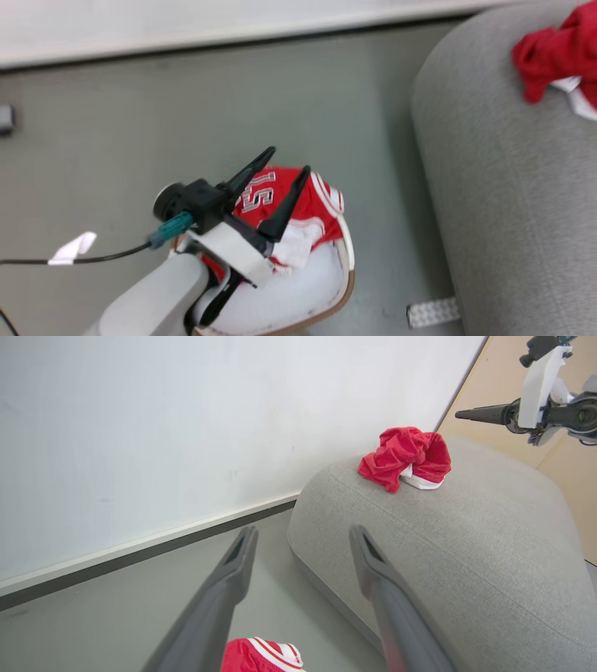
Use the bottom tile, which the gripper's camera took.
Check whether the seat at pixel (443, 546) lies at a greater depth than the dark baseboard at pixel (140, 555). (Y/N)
N
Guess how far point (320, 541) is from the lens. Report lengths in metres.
0.504
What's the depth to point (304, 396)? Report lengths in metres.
0.636
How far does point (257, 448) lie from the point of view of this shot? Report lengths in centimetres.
63.5
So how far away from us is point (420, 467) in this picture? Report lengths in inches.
17.0
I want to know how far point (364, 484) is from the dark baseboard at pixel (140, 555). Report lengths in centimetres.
57.2
